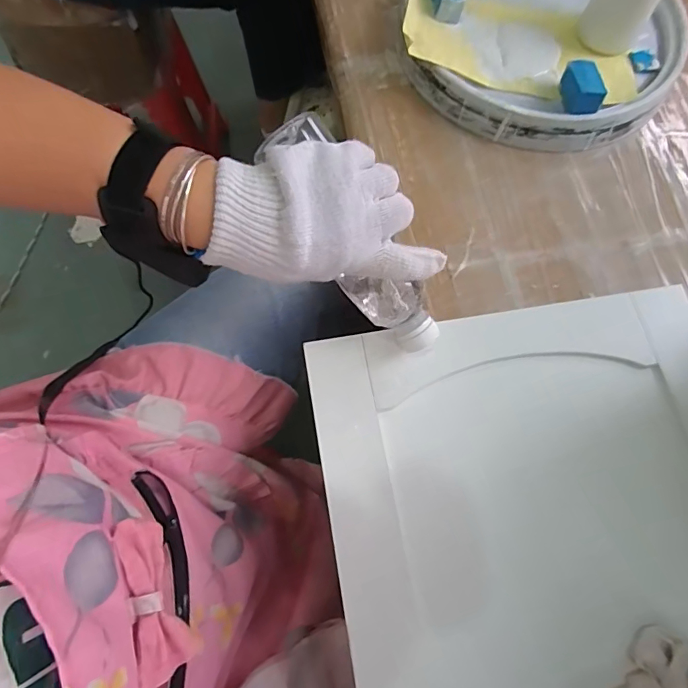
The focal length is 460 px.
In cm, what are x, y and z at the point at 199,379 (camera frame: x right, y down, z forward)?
(-13.9, 3.5, 44.0)

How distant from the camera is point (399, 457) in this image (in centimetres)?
36.1

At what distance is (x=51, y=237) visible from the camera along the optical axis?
49.60 inches

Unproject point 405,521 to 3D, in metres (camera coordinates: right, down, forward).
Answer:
(0.046, 0.133, 0.343)

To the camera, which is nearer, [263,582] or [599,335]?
[599,335]

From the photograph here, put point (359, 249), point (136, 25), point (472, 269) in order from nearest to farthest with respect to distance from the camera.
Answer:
point (359, 249)
point (472, 269)
point (136, 25)

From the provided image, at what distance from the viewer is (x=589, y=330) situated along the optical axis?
38.7 centimetres

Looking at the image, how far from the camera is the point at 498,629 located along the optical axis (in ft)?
1.040

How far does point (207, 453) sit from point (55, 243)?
1115 millimetres

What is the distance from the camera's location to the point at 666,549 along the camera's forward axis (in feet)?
1.104

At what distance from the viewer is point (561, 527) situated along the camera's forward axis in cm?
34.6

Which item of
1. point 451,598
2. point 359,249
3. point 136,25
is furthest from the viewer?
point 136,25

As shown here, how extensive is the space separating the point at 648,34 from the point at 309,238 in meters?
0.484

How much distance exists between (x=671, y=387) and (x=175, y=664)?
41.6 cm

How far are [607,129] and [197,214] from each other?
0.410 meters

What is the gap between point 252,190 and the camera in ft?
0.880

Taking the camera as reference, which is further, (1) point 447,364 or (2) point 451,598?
(1) point 447,364

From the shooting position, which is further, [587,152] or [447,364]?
[587,152]

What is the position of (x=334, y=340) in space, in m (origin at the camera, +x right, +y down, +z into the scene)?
(-0.008, -0.003, 0.384)

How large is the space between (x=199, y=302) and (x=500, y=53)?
40.4 centimetres

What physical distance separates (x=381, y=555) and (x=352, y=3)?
1.887 ft

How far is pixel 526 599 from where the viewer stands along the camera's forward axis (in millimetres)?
325

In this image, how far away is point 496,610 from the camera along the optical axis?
0.322 meters
